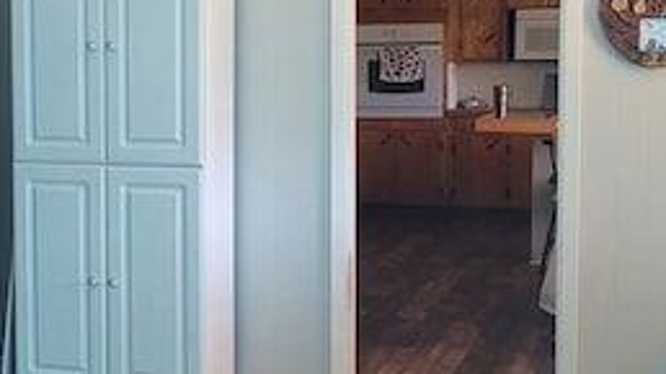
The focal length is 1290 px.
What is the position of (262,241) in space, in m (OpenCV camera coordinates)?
(-0.27, 0.21, 4.91)

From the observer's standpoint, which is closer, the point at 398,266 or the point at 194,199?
the point at 194,199

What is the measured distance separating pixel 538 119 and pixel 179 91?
3.83 m

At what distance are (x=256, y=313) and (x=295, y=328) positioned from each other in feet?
0.53

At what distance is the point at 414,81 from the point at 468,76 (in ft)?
1.51

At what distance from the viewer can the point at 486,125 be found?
7913 millimetres

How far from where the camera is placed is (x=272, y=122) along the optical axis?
4.85 m

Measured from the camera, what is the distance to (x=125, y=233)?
462 centimetres

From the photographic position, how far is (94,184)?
464 cm

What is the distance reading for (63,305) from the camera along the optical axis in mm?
4710

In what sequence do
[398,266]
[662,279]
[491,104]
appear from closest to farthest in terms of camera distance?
[662,279] < [398,266] < [491,104]

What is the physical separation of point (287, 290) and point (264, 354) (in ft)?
0.89

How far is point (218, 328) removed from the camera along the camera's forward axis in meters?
4.74

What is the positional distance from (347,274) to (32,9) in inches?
60.1

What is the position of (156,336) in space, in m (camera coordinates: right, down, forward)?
(-0.64, 0.54, 4.64)

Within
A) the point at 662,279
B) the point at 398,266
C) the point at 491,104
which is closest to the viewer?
the point at 662,279

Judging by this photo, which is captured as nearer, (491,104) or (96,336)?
(96,336)

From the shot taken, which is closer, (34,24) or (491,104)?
(34,24)

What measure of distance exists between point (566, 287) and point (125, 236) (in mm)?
1565

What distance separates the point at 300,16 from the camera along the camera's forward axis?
189 inches

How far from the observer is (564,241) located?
15.1 feet

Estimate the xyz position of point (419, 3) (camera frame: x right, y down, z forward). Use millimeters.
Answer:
(686, -1477, 10550)

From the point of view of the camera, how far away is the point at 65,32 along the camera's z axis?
460 centimetres
